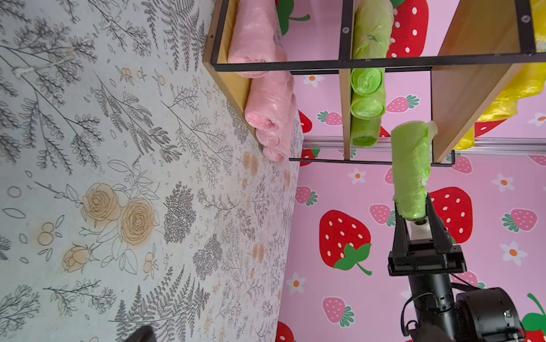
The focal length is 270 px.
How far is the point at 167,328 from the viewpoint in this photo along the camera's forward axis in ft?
0.933

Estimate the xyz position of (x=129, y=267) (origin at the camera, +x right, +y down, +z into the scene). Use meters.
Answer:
(-0.122, 0.078, 0.239)

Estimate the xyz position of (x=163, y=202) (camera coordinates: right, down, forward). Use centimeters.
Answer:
(-10.7, 3.0, 27.6)

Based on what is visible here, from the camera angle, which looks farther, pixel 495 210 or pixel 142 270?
pixel 495 210

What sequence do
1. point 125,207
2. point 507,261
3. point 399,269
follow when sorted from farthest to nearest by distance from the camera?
point 507,261 → point 399,269 → point 125,207

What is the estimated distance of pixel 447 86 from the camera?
448 mm

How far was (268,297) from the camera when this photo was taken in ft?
1.982

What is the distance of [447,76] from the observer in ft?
1.479

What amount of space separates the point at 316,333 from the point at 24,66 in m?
0.763

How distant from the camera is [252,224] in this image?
1.640 feet

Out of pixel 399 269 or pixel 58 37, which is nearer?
pixel 58 37

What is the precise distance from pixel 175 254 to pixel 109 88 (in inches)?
6.40

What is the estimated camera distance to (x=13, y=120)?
0.531 ft

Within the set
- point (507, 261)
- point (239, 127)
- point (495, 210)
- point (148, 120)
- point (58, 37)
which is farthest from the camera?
point (495, 210)

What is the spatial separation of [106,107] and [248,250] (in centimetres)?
33.6

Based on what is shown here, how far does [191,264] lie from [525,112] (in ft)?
3.084

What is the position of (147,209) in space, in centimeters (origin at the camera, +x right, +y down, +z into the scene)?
(-11.4, 3.3, 25.6)

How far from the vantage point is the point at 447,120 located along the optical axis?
438 millimetres

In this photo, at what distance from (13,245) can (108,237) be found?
6.1cm

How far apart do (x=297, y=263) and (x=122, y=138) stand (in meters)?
0.672

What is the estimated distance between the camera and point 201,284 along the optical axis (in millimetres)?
345

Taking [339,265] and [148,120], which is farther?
[339,265]

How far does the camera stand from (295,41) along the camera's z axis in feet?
2.248
